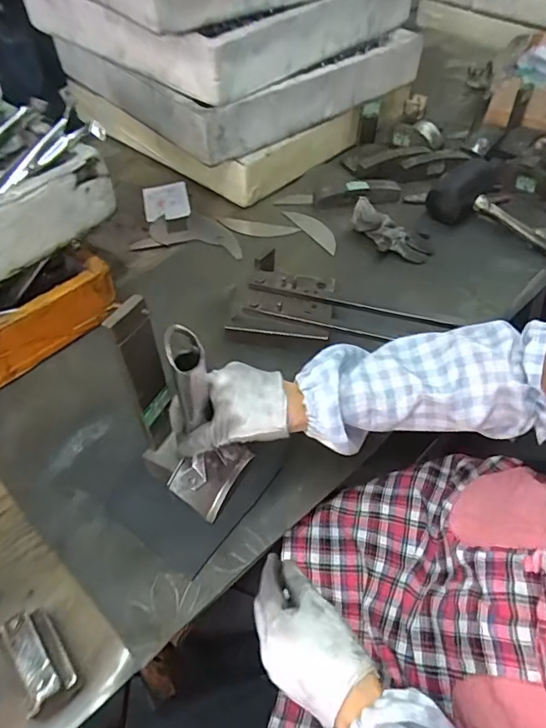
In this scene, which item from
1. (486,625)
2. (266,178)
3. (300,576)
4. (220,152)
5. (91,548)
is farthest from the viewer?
(266,178)

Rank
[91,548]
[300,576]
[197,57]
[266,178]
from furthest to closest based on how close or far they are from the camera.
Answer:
[266,178] > [197,57] > [91,548] > [300,576]

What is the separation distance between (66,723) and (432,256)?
2.394 feet

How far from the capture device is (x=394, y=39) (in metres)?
0.917

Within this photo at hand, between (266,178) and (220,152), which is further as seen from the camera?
(266,178)

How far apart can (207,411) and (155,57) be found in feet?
2.046

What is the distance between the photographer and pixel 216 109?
0.717 meters

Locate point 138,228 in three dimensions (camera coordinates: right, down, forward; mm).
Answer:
(-237, -238, 833)

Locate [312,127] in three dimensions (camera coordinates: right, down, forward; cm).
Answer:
(7.3, -43.5, 86.9)

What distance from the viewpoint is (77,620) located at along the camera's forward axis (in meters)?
0.430

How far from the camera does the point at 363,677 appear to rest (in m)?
0.347

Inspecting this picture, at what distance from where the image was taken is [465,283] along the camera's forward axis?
73.2 cm

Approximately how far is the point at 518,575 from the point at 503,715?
0.098m

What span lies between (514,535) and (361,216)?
52.4 cm

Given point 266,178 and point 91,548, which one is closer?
point 91,548

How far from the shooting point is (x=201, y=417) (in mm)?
434

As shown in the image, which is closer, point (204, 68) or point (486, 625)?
point (486, 625)

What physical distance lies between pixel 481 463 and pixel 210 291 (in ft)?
1.398

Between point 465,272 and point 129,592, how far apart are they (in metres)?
0.638

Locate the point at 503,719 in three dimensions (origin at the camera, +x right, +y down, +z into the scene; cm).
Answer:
(16.9, 26.0, 34.7)

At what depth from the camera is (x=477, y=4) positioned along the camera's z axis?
1.366 m

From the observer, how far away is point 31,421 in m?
0.564

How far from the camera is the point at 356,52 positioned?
0.874 meters
